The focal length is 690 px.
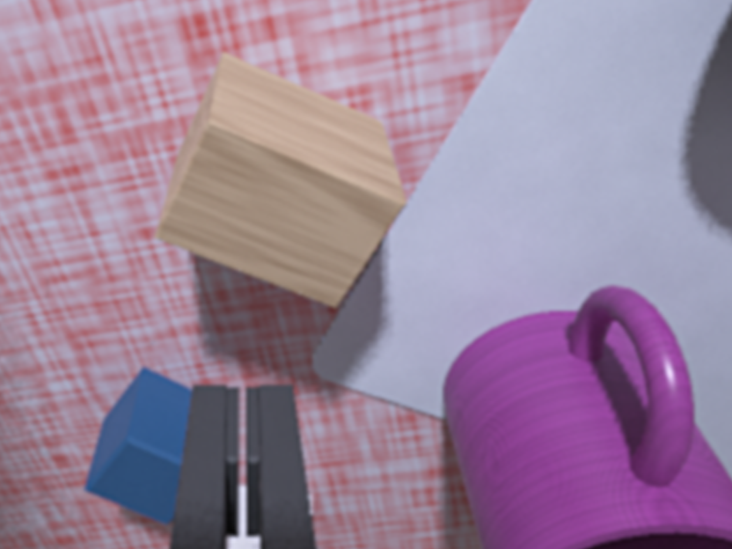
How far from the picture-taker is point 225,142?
0.151 m

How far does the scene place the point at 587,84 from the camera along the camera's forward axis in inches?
7.99

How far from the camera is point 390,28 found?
0.615 ft

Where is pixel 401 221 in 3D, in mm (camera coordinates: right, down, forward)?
(10, -18, 225)

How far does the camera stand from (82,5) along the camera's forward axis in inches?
6.76

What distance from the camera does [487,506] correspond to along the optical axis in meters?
0.223

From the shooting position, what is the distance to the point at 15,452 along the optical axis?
277mm

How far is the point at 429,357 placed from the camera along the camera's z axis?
10.31 inches

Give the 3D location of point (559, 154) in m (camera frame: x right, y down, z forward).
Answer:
(0.056, -0.037, 0.216)

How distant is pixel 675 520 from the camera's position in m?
0.192

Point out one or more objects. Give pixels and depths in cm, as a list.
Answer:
- cube (142, 448): 23.0 cm
- block (281, 184): 16.0 cm
- mug (591, 482): 20.2 cm
